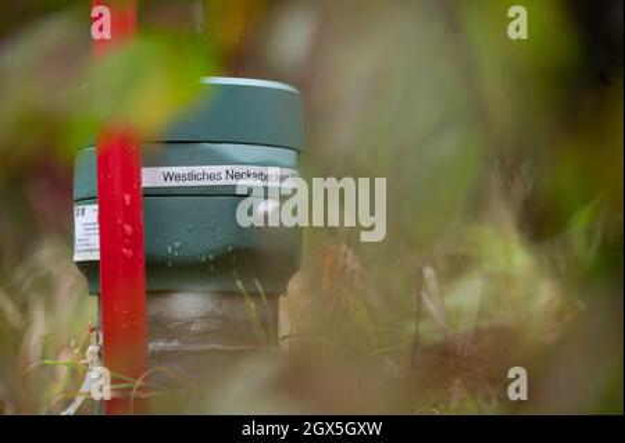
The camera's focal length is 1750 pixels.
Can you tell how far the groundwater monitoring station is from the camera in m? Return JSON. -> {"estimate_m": 1.15}
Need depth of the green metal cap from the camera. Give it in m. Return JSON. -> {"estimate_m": 1.15}
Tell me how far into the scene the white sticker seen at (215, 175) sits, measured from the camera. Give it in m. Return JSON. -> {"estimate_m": 1.15}
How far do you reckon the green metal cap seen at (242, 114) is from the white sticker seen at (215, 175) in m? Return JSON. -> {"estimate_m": 0.04}
